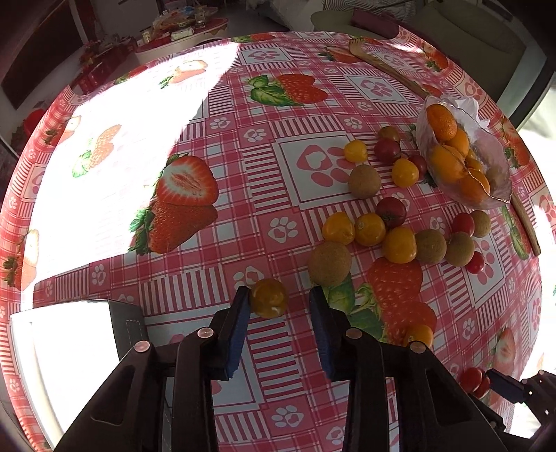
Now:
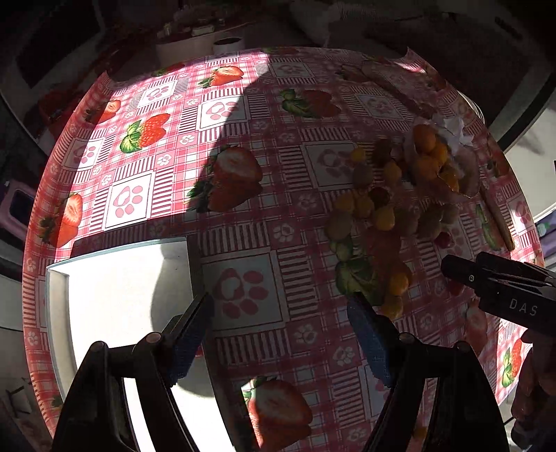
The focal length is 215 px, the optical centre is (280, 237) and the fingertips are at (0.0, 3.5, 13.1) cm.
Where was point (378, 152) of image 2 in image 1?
[383, 144]
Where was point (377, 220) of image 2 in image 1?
[390, 248]
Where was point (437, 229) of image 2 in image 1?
[469, 250]
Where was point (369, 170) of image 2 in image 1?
[372, 171]
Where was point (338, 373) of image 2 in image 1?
[333, 451]
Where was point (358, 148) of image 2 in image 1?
[355, 141]
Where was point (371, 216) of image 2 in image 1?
[382, 242]
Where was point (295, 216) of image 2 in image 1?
[265, 253]
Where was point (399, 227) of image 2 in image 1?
[420, 254]
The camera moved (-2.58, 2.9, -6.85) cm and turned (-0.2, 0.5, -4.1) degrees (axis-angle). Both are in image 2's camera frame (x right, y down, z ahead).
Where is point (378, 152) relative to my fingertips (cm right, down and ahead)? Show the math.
In image 1: (383, 144)
Lens distortion: too large to triangulate
Depth by eye ≈ 22.3 cm
Right of the camera ≈ 11.7 cm
Down from the camera ≈ -10.2 cm
Offset = (right, down, depth) − fingertips = (11.7, -10.2, 22.3) − (0.0, 3.5, 13.1) = (11.7, -13.7, 9.2) cm
If I closed now, would that point be between the fingertips? no
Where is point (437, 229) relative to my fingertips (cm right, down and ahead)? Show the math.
In image 1: (469, 250)
Lens distortion: too large to triangulate
Depth by eye ≈ 18.5 cm
Right of the camera ≈ 16.8 cm
Down from the camera ≈ -0.8 cm
Offset = (right, down, depth) − fingertips = (16.8, -0.8, 18.5) − (0.0, 3.5, 13.1) = (16.8, -4.3, 5.4) cm
If I closed now, would that point be between the fingertips? no
